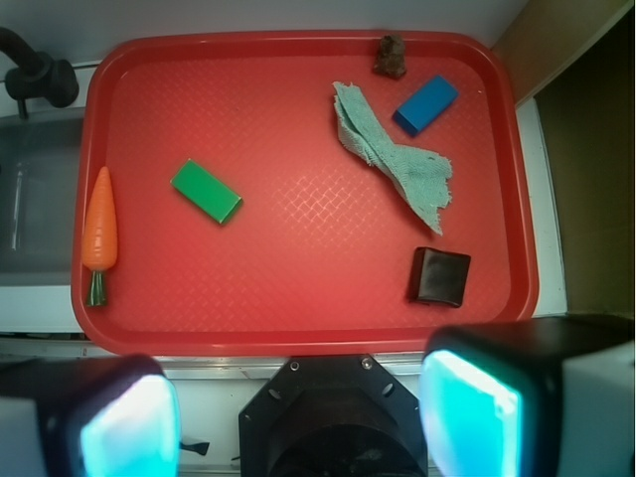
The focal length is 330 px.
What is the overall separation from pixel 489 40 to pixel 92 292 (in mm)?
453

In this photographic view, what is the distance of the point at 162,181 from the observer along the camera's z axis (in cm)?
30.2

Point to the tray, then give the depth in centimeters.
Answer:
[297,328], 28.8 centimeters

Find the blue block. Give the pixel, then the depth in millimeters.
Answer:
(424, 105), 305 millimeters

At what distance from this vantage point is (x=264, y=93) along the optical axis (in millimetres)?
314

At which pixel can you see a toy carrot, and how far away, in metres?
[99, 231], 0.279 metres

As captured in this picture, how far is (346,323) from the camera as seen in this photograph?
290mm

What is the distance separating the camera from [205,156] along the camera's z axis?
0.306 meters

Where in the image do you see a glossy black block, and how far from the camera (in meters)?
(440, 276), 0.273 meters

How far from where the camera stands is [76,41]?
1.032ft

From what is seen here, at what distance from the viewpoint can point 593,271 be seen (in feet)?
0.871

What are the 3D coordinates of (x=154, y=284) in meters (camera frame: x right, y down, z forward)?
(-0.132, 0.037, 0.291)

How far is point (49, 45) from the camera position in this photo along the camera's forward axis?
31.2 centimetres

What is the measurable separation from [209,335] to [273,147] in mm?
180

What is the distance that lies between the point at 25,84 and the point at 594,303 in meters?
0.570

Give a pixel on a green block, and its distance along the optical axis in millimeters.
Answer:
(206,191), 293 millimeters

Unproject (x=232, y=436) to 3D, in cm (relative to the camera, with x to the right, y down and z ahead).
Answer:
(-6.2, 17.1, 28.2)

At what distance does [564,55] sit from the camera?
0.230 m

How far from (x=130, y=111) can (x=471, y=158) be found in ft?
1.097

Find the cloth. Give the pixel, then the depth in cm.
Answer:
(393, 159), 29.5 cm
